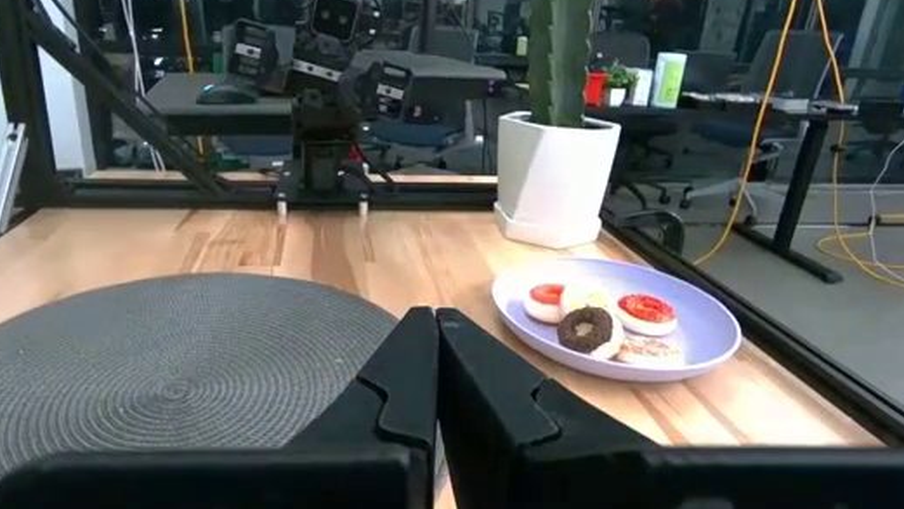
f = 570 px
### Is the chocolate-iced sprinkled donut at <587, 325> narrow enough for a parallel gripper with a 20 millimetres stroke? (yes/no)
no

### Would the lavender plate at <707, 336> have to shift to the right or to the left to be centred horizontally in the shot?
left

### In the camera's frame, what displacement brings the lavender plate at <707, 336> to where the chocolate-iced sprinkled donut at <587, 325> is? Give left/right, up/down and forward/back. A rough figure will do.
left: 107 millimetres, up: 13 millimetres and back: 27 millimetres

